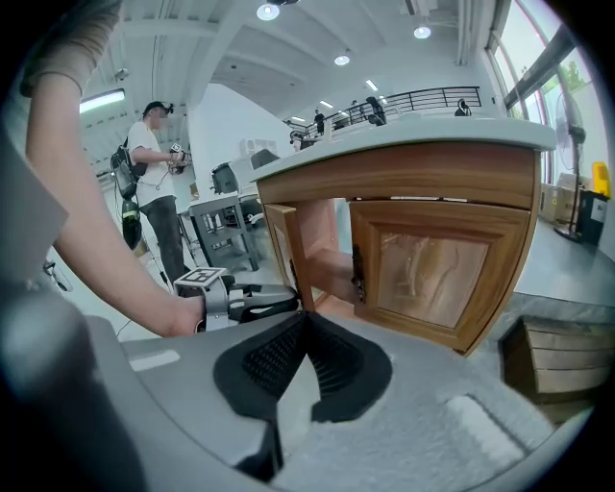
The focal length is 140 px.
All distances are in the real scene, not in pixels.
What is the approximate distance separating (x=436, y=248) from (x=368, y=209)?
120 millimetres

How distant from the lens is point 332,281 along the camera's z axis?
44.5 centimetres

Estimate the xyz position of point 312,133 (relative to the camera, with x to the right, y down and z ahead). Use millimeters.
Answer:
(118, -5494, 6234)

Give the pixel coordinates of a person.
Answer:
(155, 183)

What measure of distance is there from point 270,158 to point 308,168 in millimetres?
1159

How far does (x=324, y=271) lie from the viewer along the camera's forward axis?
50.4cm

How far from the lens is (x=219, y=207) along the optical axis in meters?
1.029

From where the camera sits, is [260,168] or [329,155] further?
[260,168]

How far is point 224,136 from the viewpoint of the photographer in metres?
2.489

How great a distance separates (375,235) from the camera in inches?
9.19

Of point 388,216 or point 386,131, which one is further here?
point 388,216

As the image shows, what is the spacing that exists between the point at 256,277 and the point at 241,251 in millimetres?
337

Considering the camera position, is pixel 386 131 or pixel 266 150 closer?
pixel 386 131

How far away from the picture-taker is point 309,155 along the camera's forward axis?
0.752ft

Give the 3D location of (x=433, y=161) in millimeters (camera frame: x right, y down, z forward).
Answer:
(151, -100, 132)

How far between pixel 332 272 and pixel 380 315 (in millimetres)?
226

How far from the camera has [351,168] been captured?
0.210 metres

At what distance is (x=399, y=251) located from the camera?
0.217 metres
